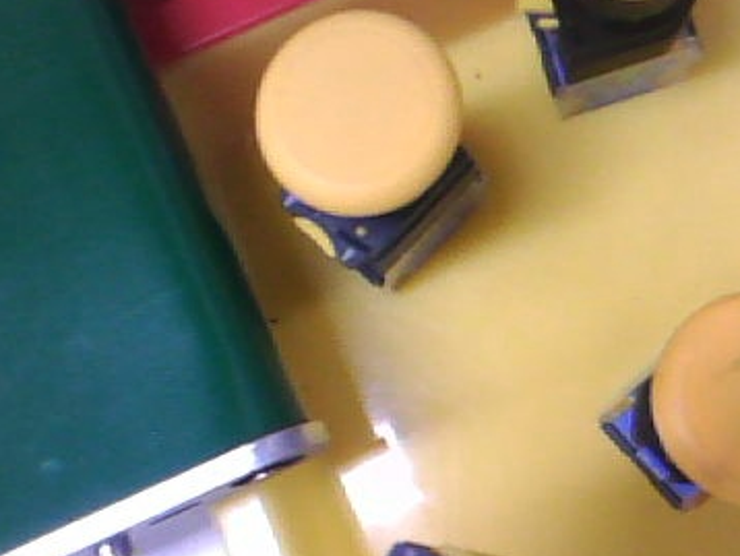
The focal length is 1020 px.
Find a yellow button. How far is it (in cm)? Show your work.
Pixel: (360, 118)
Edge pixels: (358, 11), (358, 215)
Span in pixels = 215 − 11 = 204 px
Actual span ≈ 3.8 cm
Distance = focal length × actual span / span in pixels = 1020 × 3.8 / 204 = 19.0 cm
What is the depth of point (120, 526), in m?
0.19
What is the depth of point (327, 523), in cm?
24.7
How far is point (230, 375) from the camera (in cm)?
19.1
